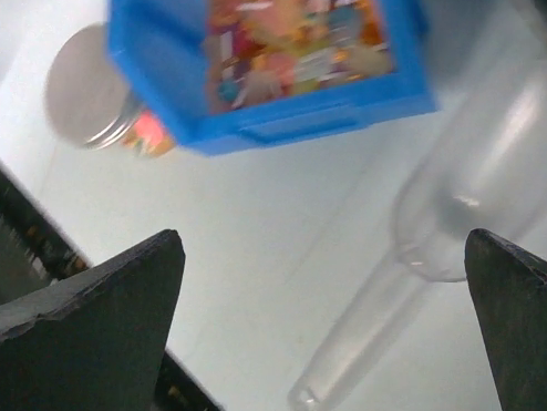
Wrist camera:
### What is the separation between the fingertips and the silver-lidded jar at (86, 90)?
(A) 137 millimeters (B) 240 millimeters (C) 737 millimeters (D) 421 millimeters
(B)

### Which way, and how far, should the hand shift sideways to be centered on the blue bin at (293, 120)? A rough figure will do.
left by 16 millimeters

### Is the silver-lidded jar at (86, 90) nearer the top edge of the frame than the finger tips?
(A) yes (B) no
(A)

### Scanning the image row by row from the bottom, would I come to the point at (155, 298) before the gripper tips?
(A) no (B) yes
(B)

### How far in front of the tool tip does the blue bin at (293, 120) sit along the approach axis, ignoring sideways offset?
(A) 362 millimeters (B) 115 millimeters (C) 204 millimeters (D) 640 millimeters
(B)

